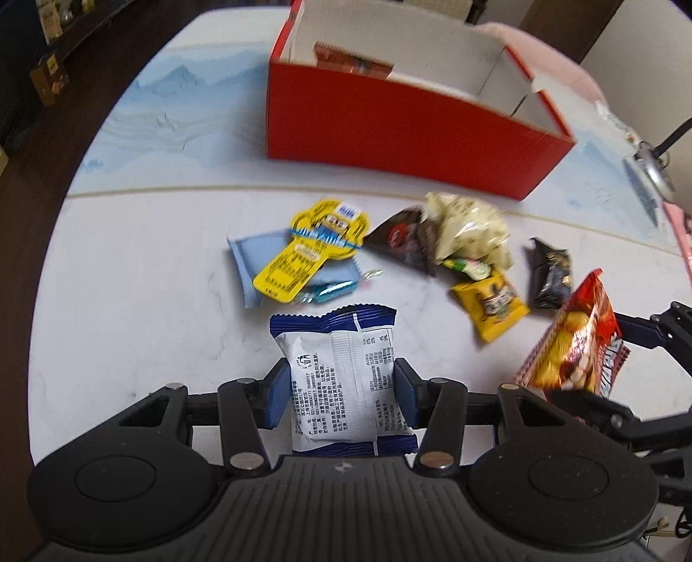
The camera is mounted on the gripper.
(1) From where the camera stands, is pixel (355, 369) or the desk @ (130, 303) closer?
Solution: Pixel (355, 369)
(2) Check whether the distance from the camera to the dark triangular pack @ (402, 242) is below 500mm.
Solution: Yes
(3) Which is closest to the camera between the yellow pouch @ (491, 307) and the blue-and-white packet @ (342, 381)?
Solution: The blue-and-white packet
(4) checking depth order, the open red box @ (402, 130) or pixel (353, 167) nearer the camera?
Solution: The open red box @ (402, 130)
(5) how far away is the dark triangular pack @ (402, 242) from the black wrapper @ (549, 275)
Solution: 154mm
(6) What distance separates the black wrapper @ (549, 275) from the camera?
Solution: 262mm
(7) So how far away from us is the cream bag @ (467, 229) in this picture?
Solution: 239mm
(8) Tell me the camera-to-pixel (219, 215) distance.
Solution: 251mm
